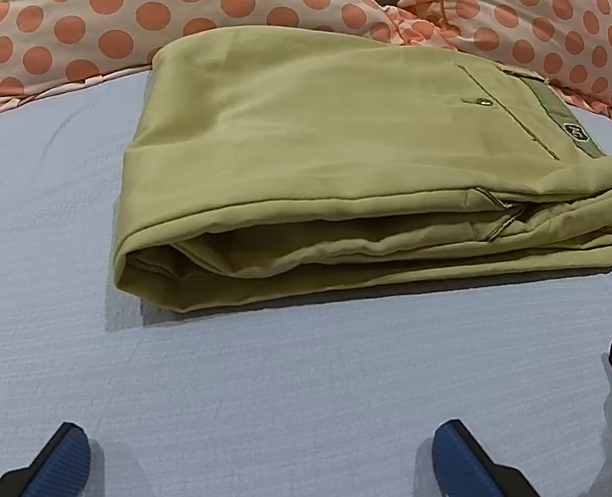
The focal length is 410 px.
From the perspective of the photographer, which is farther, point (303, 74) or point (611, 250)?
point (303, 74)

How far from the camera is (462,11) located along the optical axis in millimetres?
376

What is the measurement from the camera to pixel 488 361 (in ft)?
0.451

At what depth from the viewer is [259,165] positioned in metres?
0.146

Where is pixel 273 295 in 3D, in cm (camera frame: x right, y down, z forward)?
(-1.1, 1.6, 14.4)

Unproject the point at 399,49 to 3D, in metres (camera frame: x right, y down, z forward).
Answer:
(0.072, -0.152, 0.282)

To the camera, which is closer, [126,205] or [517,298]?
[126,205]

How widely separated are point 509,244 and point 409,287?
0.154 ft

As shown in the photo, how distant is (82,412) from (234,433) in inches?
1.96

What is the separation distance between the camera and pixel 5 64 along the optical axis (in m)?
0.272

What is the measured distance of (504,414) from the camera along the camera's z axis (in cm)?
12.2

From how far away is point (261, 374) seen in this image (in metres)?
0.126

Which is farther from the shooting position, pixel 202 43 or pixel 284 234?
pixel 202 43

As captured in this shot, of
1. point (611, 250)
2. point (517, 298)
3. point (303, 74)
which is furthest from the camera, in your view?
point (303, 74)

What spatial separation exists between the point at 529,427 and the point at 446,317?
0.052 meters

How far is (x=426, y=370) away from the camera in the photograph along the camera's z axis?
13.2cm

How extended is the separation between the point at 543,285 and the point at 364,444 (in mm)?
117

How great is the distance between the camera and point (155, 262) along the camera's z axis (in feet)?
0.424

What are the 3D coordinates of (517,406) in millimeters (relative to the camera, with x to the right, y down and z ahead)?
(76, 52, 125)

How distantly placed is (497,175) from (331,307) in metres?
0.089

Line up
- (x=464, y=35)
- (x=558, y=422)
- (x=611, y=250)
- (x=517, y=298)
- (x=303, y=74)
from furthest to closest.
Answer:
(x=464, y=35) > (x=303, y=74) > (x=611, y=250) > (x=517, y=298) > (x=558, y=422)

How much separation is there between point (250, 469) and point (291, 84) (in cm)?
19.5

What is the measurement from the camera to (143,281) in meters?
0.129
